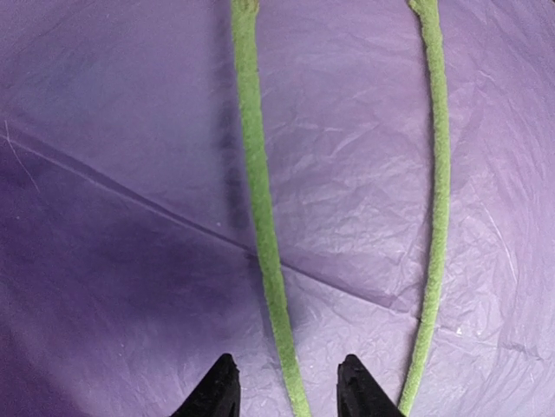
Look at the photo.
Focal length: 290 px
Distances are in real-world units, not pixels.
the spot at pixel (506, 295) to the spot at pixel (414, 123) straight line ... 10.9 centimetres
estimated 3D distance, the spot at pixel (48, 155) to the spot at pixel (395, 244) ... 15.3 centimetres
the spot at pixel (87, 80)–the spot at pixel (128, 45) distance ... 2.3 centimetres
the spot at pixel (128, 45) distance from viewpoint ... 9.5 centimetres
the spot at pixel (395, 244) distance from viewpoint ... 11.7 centimetres
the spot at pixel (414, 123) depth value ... 11.3 centimetres
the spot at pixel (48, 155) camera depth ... 9.4 centimetres
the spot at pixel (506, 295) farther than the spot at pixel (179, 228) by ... 2.3 centimetres
